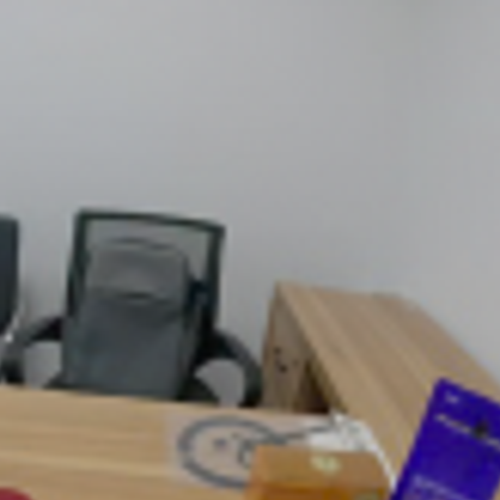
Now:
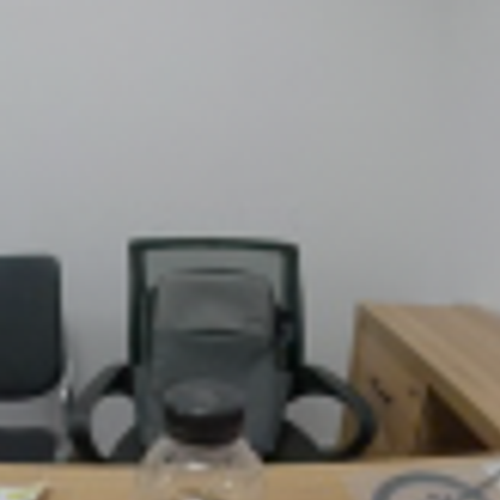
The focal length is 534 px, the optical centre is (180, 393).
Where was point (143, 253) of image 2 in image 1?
[87, 222]
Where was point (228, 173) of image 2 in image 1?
[179, 156]
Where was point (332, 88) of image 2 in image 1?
[285, 85]
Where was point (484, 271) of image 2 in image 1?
[410, 265]
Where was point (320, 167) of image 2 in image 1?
[265, 157]
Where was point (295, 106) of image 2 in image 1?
[248, 100]
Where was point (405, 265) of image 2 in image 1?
[340, 253]
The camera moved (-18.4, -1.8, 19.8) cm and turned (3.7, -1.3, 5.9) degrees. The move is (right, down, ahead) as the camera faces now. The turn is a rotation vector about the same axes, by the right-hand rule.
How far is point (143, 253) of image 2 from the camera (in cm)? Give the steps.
Match in image 1: (87, 222)
Lens distortion: too large to triangulate
Depth ~ 127.9 cm
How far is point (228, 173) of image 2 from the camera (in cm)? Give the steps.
Match in image 1: (179, 156)
Lens distortion: too large to triangulate
Depth ~ 150.3 cm
